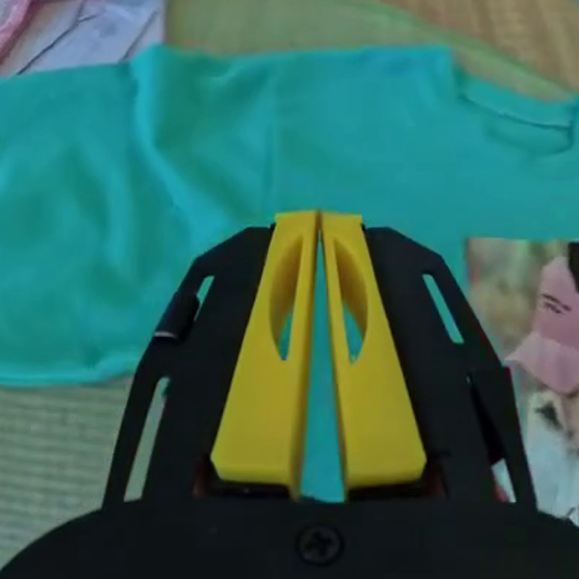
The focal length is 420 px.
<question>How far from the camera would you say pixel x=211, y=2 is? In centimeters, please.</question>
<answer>34.5cm</answer>
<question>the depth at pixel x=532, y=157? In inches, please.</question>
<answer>16.2in</answer>
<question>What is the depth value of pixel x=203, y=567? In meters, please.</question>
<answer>0.050m</answer>
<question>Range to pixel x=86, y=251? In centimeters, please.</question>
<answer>26.9cm</answer>
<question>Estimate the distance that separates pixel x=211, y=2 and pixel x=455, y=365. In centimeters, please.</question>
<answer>41.5cm</answer>
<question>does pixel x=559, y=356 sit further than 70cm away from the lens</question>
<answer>No</answer>
